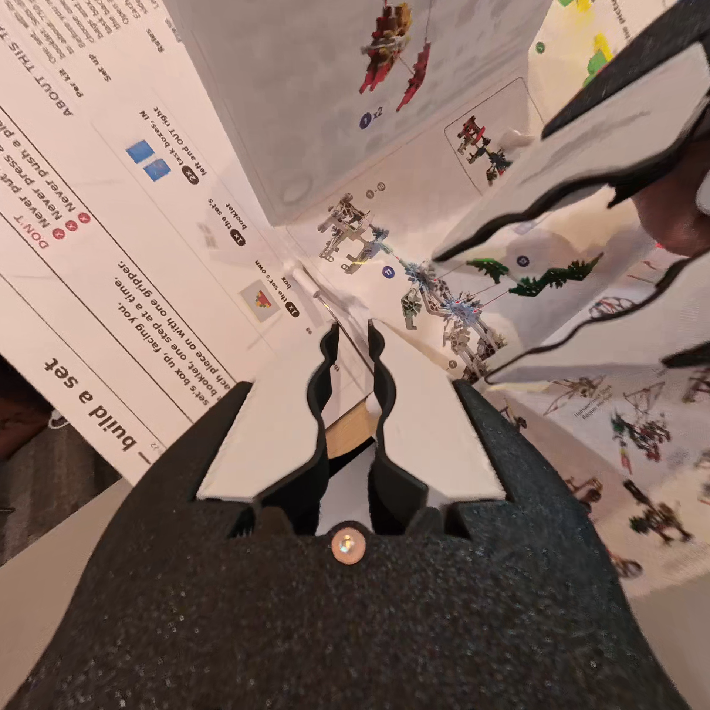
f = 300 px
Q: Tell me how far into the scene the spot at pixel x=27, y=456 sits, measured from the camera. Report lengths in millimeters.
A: The camera is 1517 mm from the spot at pixel x=27, y=456.
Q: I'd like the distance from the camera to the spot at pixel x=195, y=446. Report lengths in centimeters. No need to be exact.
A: 7 cm, roughly.
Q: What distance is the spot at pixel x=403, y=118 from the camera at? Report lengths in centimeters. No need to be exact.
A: The depth is 16 cm.
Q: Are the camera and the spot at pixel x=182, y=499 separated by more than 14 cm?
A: no
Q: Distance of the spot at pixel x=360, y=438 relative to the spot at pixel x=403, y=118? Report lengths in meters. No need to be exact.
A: Roughly 0.18 m in a straight line.
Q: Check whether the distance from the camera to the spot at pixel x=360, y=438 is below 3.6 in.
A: no
